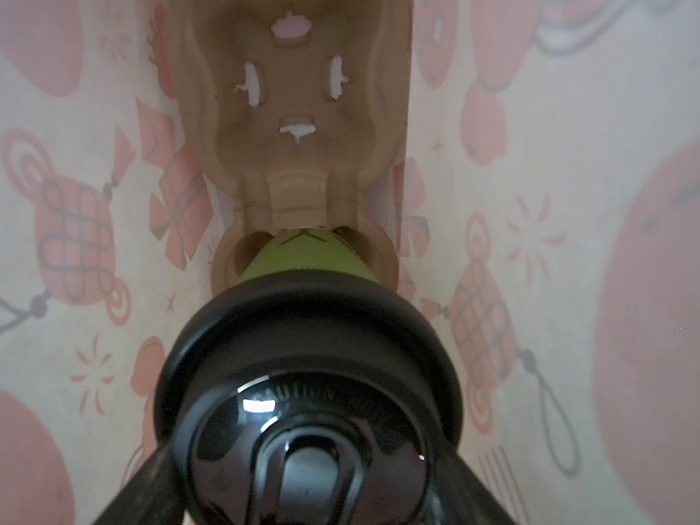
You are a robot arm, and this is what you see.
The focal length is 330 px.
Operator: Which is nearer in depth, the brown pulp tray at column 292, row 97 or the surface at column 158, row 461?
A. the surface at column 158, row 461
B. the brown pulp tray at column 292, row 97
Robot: A.
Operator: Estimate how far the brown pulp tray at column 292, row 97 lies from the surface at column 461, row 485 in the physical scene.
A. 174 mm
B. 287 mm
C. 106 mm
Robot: A.
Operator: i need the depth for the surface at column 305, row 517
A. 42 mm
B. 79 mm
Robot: B.
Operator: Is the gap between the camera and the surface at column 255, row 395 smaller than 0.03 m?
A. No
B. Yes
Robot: A.
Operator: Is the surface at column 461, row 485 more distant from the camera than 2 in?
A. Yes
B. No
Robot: A.
